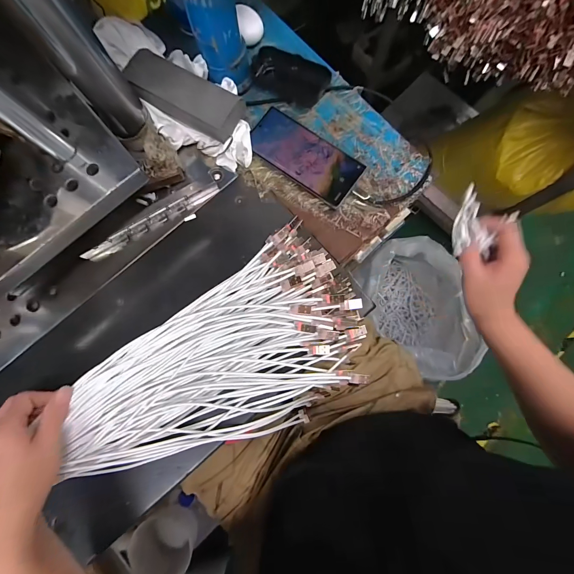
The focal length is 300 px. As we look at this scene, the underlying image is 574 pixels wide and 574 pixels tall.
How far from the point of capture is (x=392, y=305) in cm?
103.7

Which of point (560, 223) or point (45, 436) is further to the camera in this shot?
point (560, 223)

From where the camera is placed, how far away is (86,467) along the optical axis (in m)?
0.351

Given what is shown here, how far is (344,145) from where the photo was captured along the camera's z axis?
1.359 feet

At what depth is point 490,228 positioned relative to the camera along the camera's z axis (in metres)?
0.371

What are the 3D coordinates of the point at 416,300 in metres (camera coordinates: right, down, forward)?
(0.441, 0.045, 1.016)

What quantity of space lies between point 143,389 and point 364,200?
0.367m

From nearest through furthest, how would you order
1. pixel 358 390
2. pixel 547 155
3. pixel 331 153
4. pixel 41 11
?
pixel 41 11 → pixel 331 153 → pixel 358 390 → pixel 547 155

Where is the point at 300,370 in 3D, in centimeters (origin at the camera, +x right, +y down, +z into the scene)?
(1.6, 10.4, 37.3)

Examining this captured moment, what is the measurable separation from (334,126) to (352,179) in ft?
0.288

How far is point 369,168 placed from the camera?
0.410m

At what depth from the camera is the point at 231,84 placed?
0.399 m

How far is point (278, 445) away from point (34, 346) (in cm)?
40.2

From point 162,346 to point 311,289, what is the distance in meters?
0.198

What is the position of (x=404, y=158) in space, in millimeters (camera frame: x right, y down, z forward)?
(161, -177, 411)

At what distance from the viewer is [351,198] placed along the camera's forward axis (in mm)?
404

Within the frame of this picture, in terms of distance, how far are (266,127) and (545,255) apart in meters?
1.398

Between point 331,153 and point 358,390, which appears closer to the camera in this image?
point 331,153

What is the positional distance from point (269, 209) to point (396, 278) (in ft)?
2.460

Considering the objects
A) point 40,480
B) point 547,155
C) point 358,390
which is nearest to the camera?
point 40,480

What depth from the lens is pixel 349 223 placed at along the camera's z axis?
0.400 m

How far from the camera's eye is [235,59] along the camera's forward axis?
387 mm
